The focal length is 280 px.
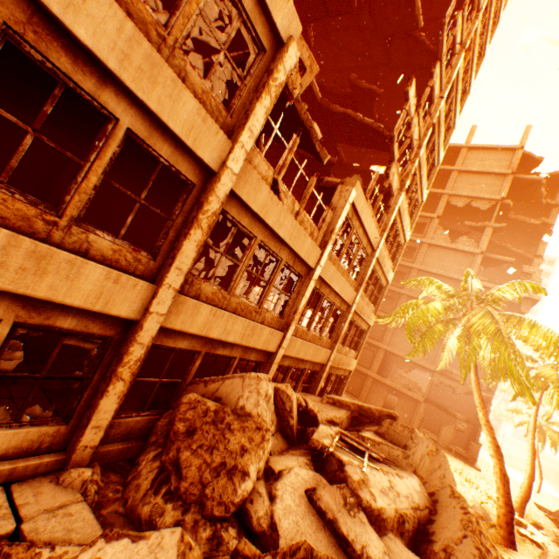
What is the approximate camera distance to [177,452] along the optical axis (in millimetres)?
4688

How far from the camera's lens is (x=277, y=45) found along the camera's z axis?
5578 millimetres

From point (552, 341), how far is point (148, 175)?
16.7 metres

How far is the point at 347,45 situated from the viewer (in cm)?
1773

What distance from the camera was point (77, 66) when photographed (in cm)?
335

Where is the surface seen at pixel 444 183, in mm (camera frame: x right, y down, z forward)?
(20323, -11805, 34500)

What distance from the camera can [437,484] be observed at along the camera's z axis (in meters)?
9.05

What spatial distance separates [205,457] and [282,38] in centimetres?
780

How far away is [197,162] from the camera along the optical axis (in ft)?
16.3

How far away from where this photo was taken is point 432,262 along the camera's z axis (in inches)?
1176

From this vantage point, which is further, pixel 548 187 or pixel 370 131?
pixel 548 187

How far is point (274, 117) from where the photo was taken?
754 cm

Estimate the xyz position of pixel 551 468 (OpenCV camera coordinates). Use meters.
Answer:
(48.28, 33.55, 49.59)

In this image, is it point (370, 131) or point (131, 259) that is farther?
point (370, 131)

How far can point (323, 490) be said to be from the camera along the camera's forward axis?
4.95m

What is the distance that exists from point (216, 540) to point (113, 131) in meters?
5.85

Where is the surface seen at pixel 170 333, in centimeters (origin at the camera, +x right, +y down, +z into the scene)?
(-219, 108, 564)

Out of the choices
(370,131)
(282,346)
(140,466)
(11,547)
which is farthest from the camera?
(370,131)

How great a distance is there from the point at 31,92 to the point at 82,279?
18.1 feet

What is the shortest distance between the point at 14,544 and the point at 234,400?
3.18 metres

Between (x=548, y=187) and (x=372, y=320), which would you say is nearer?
(x=372, y=320)

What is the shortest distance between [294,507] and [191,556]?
233cm

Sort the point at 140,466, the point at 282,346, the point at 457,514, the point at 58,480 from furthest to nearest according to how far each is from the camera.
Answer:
1. the point at 282,346
2. the point at 457,514
3. the point at 140,466
4. the point at 58,480
